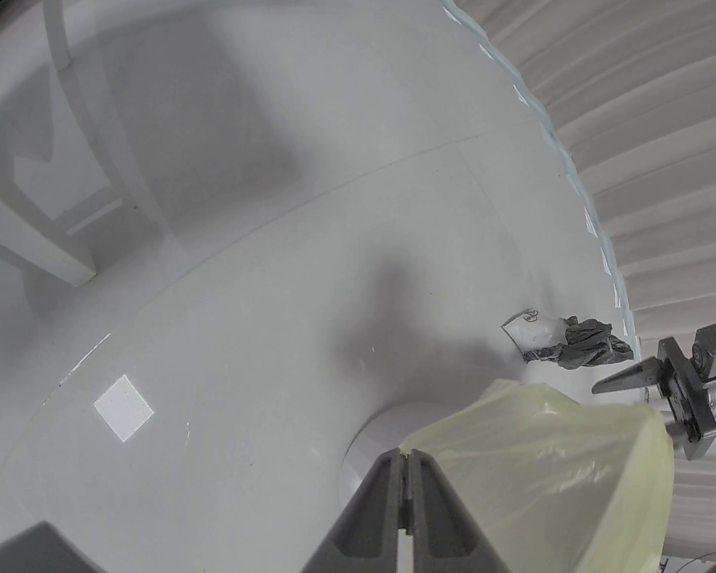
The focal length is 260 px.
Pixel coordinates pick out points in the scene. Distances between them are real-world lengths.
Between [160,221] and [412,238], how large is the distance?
29.4 centimetres

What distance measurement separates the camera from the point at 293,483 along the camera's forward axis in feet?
0.72

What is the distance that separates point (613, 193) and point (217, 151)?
1202 mm

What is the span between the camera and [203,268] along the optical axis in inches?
9.42

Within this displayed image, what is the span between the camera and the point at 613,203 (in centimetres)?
69.6

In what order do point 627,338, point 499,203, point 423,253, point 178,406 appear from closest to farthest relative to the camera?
1. point 178,406
2. point 423,253
3. point 499,203
4. point 627,338

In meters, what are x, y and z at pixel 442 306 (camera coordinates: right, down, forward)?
(0.114, 0.027, 0.346)

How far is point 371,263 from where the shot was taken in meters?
0.32

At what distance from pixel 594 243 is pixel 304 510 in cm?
111.8

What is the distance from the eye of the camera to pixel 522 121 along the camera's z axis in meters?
0.66

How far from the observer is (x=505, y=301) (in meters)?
0.41

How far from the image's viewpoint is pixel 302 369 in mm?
255

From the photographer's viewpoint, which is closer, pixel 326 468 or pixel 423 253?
pixel 326 468

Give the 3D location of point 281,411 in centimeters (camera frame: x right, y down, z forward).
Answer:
(-7.7, 11.9, 23.6)

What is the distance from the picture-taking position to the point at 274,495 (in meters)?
0.21

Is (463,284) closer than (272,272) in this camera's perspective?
No

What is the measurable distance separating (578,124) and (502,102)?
0.34 m

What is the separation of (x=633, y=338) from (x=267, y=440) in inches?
54.52

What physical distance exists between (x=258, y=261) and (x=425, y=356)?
0.736 ft

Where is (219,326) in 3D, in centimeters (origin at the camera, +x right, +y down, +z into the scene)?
(-13.0, 3.5, 23.3)

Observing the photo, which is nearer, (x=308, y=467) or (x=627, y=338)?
(x=308, y=467)

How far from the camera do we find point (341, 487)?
0.775 ft

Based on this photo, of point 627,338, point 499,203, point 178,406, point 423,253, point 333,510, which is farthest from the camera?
point 627,338
